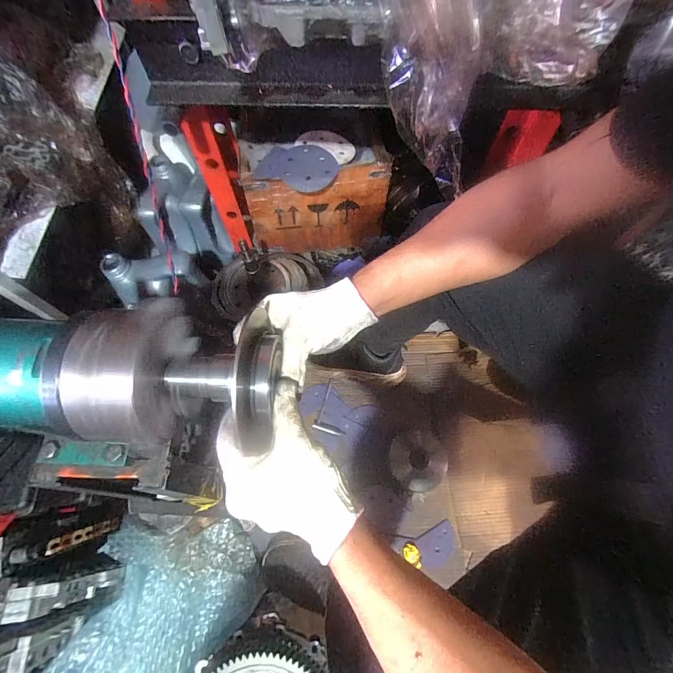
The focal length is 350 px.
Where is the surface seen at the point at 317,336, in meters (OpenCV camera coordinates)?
(-0.019, 0.000, 0.345)

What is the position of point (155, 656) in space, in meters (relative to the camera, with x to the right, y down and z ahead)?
(-0.310, 0.547, 0.597)

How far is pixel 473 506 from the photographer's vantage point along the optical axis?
763mm

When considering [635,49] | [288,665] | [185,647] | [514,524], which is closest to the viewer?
[635,49]

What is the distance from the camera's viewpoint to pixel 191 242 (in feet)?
2.87

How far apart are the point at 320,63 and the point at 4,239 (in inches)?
20.79

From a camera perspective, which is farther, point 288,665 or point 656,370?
point 288,665

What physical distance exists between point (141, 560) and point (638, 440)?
77.1 centimetres

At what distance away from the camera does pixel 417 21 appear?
1.041 feet

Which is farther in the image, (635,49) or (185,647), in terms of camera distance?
(185,647)

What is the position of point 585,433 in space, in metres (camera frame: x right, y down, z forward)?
(0.268, 0.104, 0.376)

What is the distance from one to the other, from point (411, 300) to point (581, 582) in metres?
0.31

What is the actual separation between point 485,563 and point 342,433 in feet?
1.59

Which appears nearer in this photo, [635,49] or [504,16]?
[504,16]

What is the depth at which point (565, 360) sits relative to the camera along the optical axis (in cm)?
40.0

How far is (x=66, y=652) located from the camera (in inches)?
23.30

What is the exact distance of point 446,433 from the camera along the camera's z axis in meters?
0.82

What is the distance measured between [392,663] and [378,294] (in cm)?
29.4

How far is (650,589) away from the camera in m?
0.30

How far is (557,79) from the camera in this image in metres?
0.38

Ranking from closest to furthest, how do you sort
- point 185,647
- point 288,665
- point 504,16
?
point 504,16 → point 288,665 → point 185,647

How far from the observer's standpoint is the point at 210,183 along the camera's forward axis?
68.9cm

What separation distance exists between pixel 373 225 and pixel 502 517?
0.70 metres
